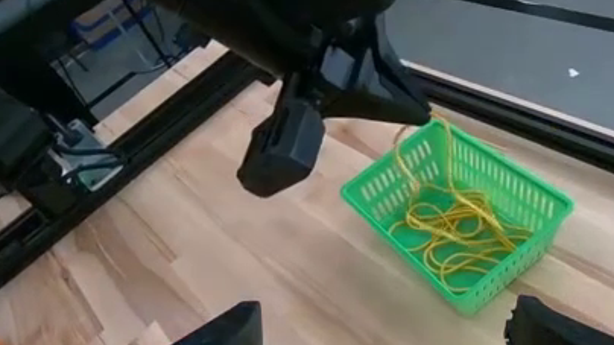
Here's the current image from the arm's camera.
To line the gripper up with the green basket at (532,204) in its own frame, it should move 13.4 centimeters right and 5.4 centimeters down.
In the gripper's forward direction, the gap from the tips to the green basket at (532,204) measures 26.8 centimeters.
